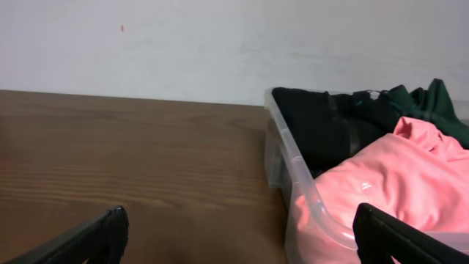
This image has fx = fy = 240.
- The black garment at 335,123 is on the left or the right of the end effector? Reply in plain English.
- That's right.
- How far does the green garment at 423,105 sit from the gripper fingertips? Reply in plain English.
- 0.382 metres away.
- how much further forward from the jaw tips to the black garment at 335,123
Reply in plain English.
- Estimated 0.206 metres.
